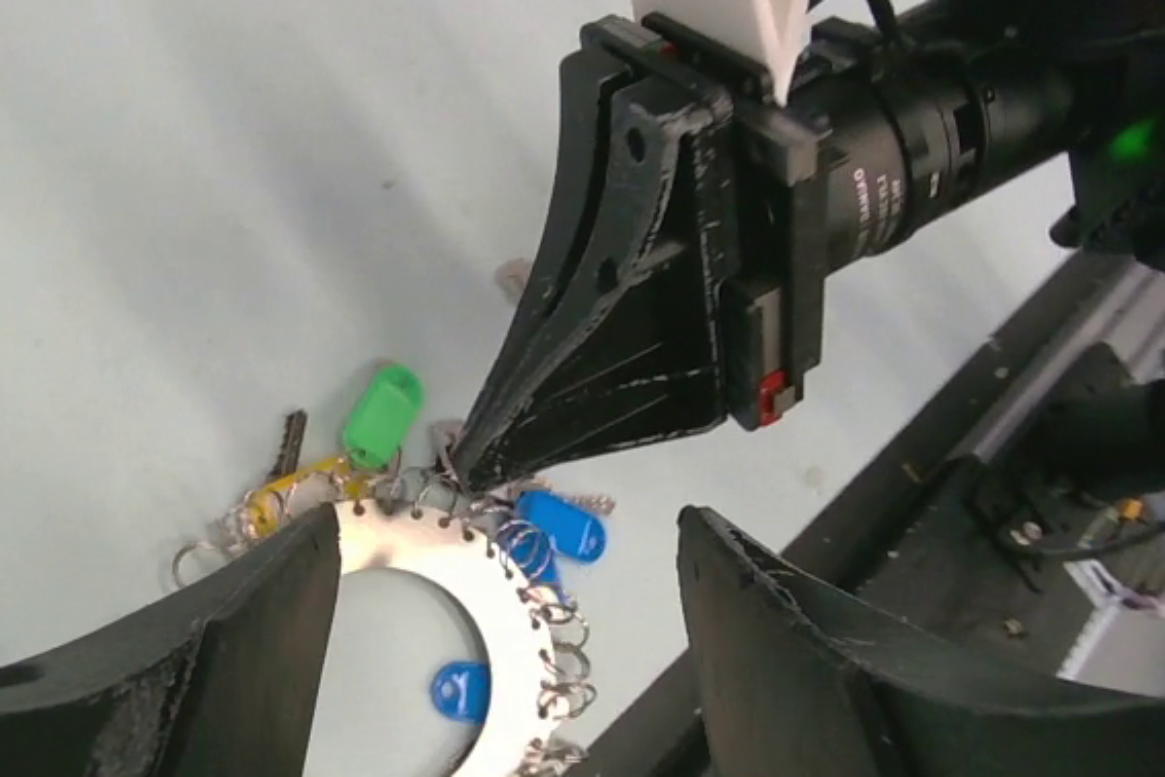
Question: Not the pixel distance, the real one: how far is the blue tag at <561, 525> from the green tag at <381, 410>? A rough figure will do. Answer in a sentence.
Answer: My estimate is 9 centimetres.

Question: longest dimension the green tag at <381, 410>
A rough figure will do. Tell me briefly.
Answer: close to 5 centimetres

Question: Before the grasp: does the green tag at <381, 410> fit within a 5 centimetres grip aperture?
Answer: Yes.

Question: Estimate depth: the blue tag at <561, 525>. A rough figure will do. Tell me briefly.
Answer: 34 centimetres, roughly.

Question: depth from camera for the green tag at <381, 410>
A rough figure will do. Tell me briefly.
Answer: Approximately 32 centimetres.

